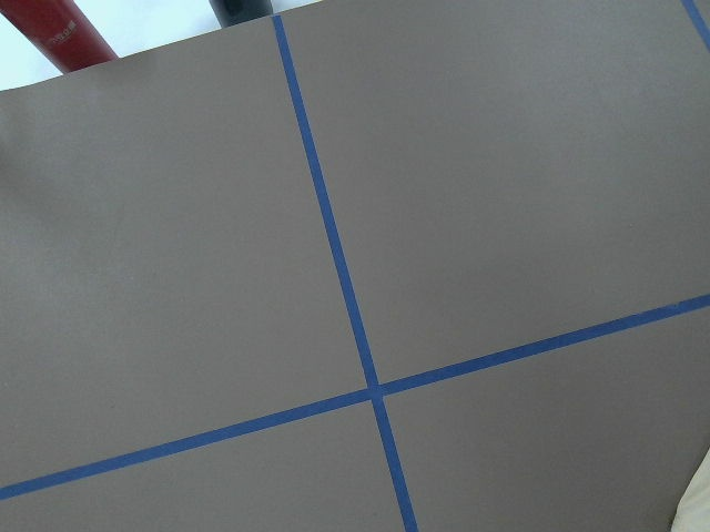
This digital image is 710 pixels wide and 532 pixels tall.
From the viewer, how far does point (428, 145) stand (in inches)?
19.26

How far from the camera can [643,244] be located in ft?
1.482

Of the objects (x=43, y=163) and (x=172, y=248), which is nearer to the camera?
(x=172, y=248)

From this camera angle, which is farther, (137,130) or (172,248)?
(137,130)

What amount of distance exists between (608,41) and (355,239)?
0.317 metres

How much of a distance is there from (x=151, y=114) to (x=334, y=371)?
1.040 ft

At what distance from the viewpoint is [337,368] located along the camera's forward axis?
44.5 cm

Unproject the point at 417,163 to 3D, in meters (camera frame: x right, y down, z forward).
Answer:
(0.058, -0.100, 0.486)

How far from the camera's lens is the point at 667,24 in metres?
0.503

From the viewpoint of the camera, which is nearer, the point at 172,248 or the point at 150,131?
the point at 172,248

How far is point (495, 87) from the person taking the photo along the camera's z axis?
1.639 feet

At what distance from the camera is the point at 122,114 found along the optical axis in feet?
1.712

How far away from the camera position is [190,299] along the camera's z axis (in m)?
0.469

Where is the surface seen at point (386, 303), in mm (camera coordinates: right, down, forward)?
(27, 30, 456)

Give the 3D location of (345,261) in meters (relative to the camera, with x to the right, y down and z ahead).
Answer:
(-0.009, -0.007, 0.468)

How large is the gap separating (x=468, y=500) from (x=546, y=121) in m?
0.345

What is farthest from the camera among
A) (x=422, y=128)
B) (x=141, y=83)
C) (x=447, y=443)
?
(x=141, y=83)

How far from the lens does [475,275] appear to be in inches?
17.94

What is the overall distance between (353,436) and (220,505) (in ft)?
0.404

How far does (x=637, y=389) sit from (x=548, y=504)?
0.390ft

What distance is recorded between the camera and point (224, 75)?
20.64 inches

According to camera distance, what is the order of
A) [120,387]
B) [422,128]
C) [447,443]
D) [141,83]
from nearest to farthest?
[447,443]
[120,387]
[422,128]
[141,83]

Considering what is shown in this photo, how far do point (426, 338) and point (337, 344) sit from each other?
77 mm
